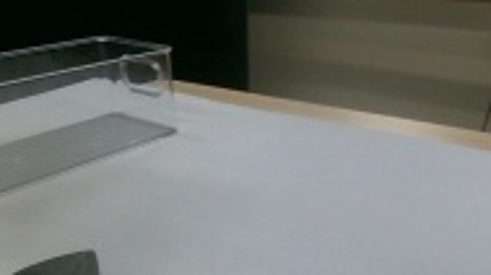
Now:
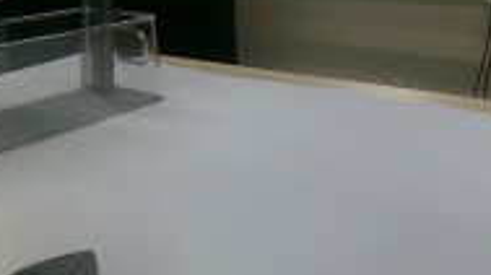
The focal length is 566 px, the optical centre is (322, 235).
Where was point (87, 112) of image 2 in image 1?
[98, 146]
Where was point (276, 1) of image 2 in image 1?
[289, 21]
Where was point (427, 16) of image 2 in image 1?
[439, 40]
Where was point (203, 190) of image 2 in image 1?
[218, 232]
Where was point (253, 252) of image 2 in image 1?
out of view
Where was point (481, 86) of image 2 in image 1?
out of view
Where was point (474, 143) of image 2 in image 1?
out of view
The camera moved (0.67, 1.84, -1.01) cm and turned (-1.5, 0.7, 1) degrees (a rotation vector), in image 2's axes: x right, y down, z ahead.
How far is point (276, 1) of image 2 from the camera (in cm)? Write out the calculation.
Match in image 1: (289, 21)
Lens distortion: small
Without the rotation = (289, 21) rotated by (1.5, -0.7, -1) degrees = (278, 4)
Shift in y = 4 - 1 = 3 px, too small to triangulate
Depth ~ 169.9 cm
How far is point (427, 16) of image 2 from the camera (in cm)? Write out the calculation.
Match in image 1: (439, 40)
Lens distortion: small
Without the rotation = (439, 40) rotated by (1.5, -0.7, -1) degrees = (429, 22)
Shift in y = 22 - 16 = 6 px, too small to triangulate
Depth ~ 151.5 cm
